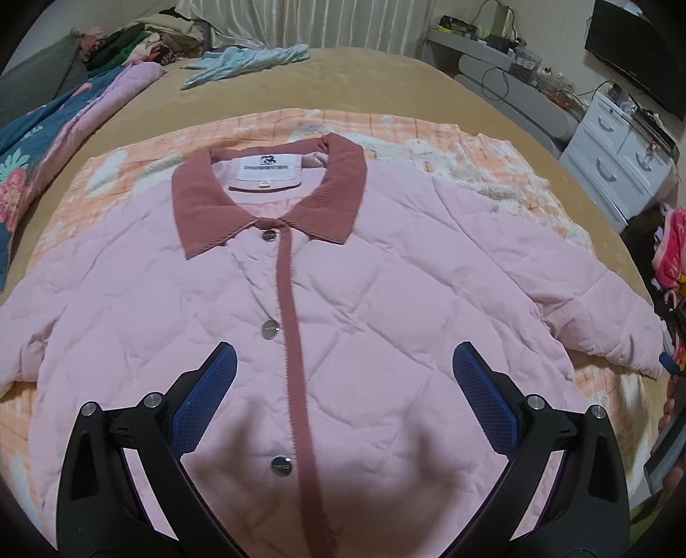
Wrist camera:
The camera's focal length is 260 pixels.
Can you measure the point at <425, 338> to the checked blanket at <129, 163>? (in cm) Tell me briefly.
Around 53.4 cm, point to point.

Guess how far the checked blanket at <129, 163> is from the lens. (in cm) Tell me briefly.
Approximately 33.1 cm.

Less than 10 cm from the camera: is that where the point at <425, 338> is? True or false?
False.

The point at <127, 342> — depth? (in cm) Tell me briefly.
It's roughly 16.1 cm from the lens.

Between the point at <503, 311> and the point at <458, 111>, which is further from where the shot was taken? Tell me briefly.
The point at <458, 111> lies farther out.

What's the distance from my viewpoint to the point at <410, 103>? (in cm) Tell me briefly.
54.2 cm or so.

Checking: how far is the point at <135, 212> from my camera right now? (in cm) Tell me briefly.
That's 23.7 cm.

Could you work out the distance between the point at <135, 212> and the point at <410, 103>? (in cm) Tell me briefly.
Somewhere around 62.0 cm.

